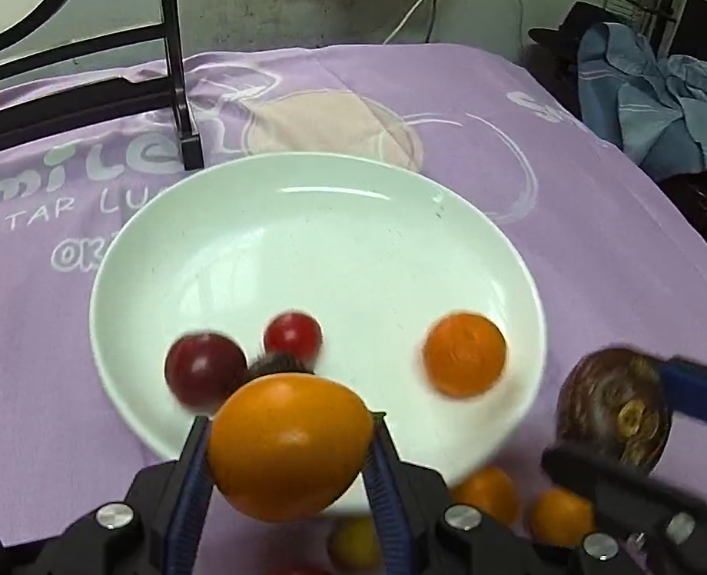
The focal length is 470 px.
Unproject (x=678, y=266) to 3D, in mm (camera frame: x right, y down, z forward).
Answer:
(296, -22, 352)

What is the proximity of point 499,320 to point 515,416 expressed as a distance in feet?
0.255

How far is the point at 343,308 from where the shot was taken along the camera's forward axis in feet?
0.915

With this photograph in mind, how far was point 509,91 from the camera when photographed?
0.502m

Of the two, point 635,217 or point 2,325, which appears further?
point 635,217

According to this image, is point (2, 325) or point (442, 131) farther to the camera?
point (442, 131)

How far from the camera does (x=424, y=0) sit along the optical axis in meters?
0.986

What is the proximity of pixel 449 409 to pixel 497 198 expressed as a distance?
0.639ft

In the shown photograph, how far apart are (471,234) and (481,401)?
121mm

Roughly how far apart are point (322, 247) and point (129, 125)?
0.246 meters

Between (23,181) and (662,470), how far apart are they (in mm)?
526

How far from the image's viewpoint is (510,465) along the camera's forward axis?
227mm

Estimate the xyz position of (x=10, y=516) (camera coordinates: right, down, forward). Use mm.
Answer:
(-164, 113, 166)

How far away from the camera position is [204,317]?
26.2 cm

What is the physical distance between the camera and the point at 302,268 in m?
0.297

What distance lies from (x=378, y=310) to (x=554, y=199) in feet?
0.668

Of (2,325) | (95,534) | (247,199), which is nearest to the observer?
(95,534)

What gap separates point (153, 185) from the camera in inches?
13.32

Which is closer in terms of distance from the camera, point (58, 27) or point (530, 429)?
point (530, 429)

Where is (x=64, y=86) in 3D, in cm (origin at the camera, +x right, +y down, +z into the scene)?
(-31.8, -23.6, 42.9)

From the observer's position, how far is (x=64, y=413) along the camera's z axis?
8.24 inches

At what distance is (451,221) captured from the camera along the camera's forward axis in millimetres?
325

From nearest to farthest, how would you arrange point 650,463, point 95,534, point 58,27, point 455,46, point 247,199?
point 95,534 → point 650,463 → point 247,199 → point 455,46 → point 58,27
